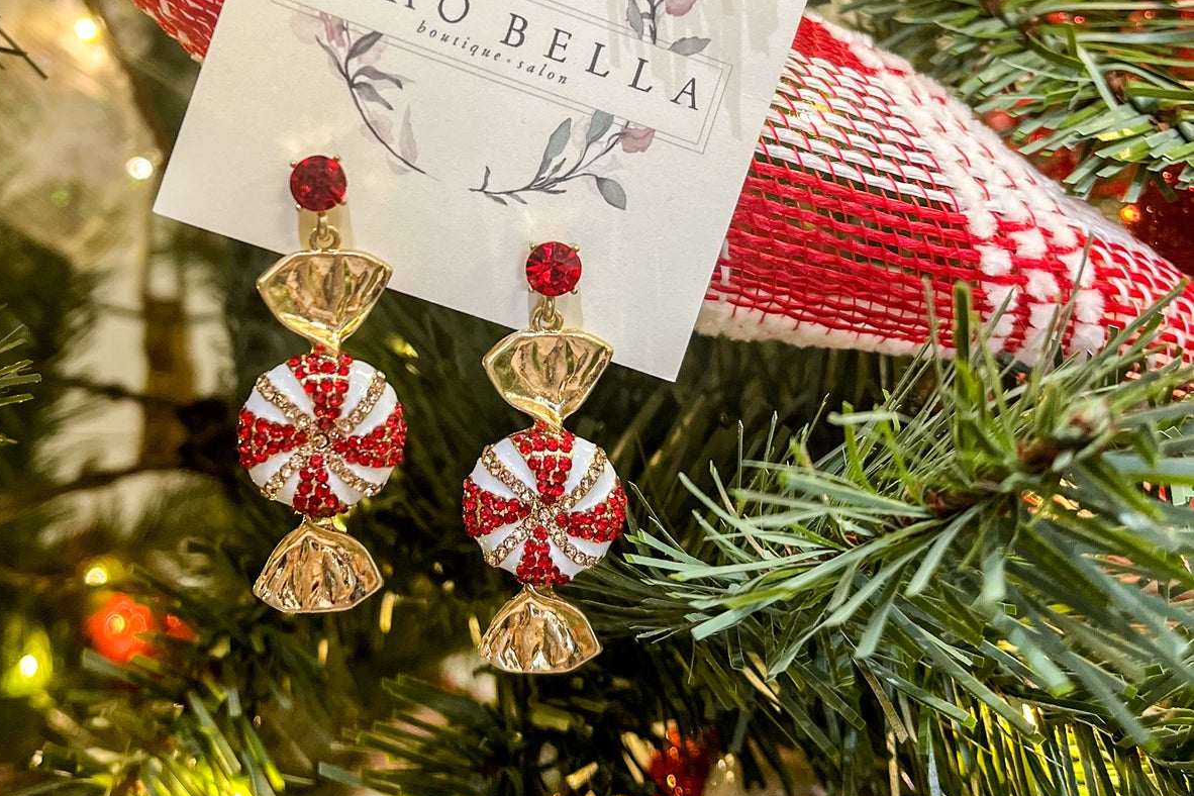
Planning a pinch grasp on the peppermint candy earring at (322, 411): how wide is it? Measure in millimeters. 18 millimetres
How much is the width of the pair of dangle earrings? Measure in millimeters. 50 millimetres
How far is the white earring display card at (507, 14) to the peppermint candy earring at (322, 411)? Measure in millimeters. 49 millimetres
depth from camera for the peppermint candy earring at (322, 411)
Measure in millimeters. 188 millimetres
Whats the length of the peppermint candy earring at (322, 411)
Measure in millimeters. 51 millimetres
